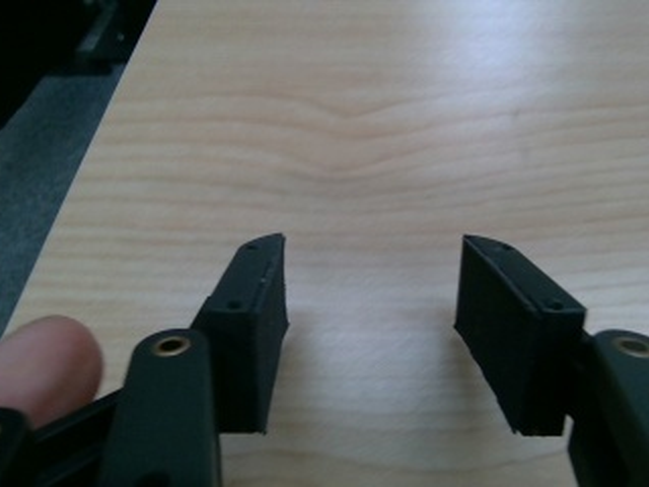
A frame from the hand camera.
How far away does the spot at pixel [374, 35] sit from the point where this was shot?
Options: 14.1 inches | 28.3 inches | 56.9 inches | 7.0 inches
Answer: 7.0 inches
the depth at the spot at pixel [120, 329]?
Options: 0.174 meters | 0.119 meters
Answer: 0.119 meters
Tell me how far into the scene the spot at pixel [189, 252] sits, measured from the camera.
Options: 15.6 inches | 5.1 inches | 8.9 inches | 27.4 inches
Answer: 5.1 inches
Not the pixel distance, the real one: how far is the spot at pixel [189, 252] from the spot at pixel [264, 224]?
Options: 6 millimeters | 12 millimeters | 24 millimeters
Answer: 24 millimeters
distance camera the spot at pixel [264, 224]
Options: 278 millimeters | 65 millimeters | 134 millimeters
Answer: 134 millimeters
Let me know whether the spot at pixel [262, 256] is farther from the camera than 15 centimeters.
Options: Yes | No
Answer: No
